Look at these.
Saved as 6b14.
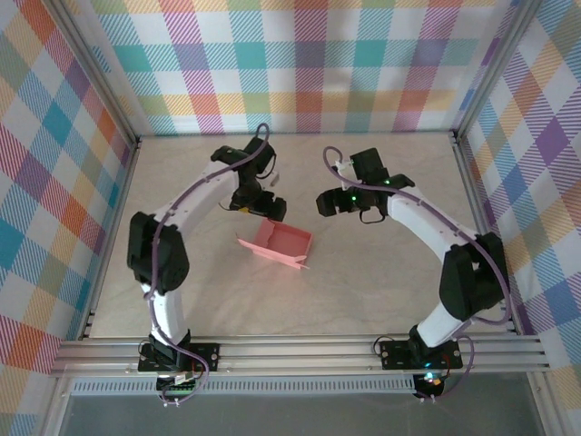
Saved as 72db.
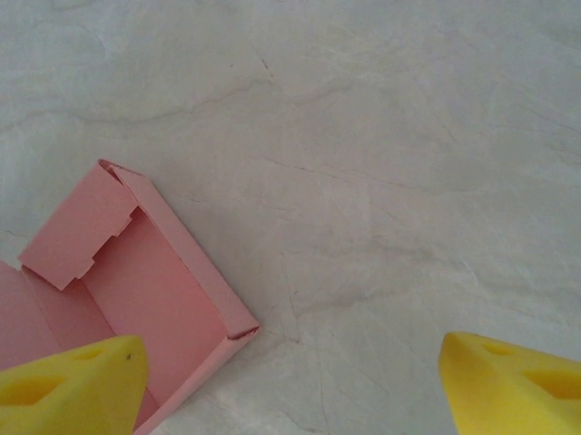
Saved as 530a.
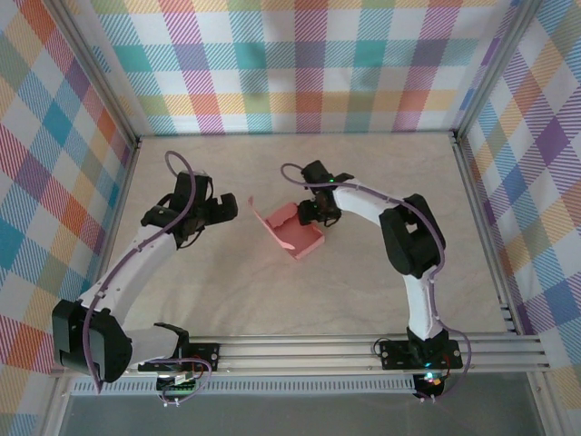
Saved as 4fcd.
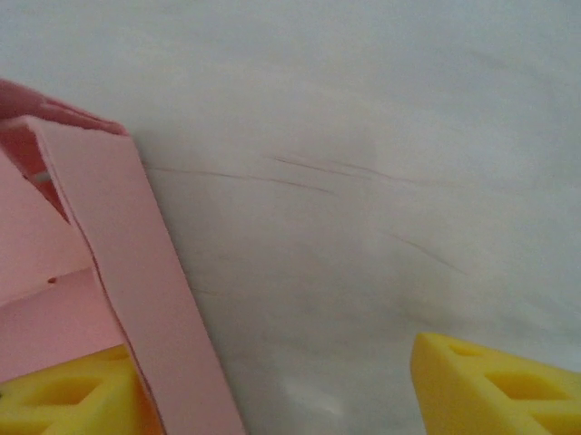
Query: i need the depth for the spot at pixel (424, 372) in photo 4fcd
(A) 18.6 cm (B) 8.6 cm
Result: B
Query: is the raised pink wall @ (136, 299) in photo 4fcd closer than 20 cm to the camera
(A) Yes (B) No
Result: A
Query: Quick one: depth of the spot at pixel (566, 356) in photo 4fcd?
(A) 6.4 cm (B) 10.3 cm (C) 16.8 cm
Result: B
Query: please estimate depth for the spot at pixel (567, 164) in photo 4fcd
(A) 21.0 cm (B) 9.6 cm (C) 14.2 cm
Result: B
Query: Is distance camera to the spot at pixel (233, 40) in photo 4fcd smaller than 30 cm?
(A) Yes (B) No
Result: A
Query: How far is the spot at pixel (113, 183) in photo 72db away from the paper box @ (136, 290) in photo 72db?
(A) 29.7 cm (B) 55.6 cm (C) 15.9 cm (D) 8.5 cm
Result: D
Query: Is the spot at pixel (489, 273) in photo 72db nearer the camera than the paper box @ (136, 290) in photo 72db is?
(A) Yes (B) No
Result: A
